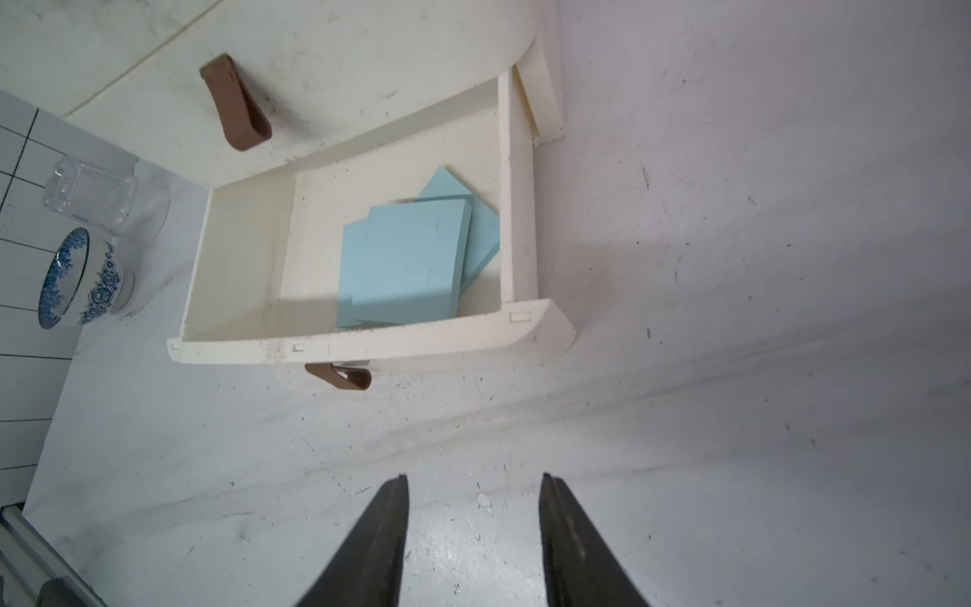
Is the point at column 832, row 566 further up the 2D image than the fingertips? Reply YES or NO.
NO
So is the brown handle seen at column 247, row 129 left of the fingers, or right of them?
left
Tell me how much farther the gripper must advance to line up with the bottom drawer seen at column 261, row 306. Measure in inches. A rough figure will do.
approximately 8 inches
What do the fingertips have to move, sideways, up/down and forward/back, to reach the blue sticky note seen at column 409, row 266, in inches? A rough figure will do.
left by 2 inches, up by 0 inches, forward by 6 inches
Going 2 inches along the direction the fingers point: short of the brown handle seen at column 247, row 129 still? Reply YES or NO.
YES
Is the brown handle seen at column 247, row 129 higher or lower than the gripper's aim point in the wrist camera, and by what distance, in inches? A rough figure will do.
up by 3 inches
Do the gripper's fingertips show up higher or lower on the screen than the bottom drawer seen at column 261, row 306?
lower
